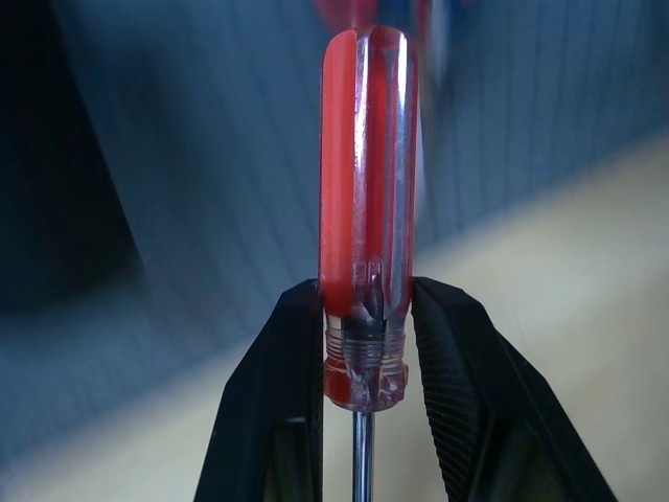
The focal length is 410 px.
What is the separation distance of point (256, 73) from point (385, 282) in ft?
0.644

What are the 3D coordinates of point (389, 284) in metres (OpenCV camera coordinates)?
(0.012, 0.007, 0.091)

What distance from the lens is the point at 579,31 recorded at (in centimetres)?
32.3

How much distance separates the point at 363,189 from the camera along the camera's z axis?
89mm

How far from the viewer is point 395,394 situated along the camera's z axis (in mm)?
96

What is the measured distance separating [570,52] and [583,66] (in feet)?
0.076

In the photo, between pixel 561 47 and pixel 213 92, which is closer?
pixel 213 92

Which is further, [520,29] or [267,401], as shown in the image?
[520,29]

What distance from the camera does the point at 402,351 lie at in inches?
3.85

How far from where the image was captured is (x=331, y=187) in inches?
3.65

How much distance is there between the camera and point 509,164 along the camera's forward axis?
367 millimetres

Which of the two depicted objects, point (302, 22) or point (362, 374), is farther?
point (302, 22)

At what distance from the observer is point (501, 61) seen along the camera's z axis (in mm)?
309

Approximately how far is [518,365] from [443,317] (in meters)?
0.016

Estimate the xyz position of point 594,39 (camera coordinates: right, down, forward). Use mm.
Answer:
(213, -175, 332)

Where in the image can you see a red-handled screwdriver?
(367, 189)

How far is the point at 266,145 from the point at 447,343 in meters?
0.221

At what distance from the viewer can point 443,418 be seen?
0.075 metres
